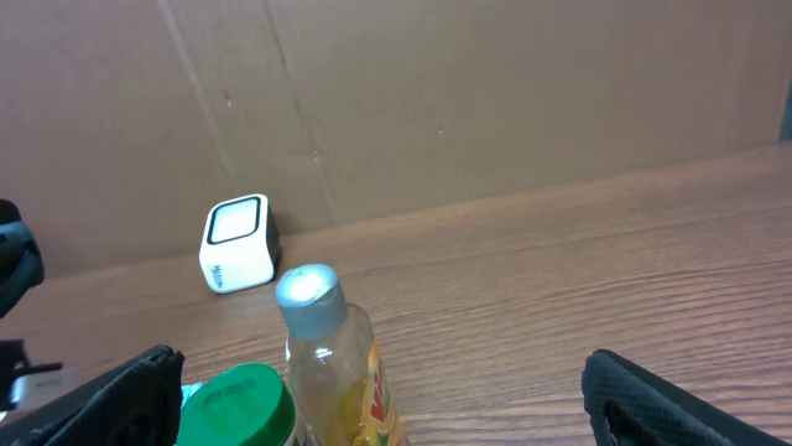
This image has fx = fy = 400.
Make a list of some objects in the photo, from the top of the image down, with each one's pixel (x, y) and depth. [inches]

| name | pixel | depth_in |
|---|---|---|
| white square device | [240, 244] | 20.4 |
| clear plastic bottle | [337, 379] | 7.6 |
| green lid container | [246, 404] | 9.3 |

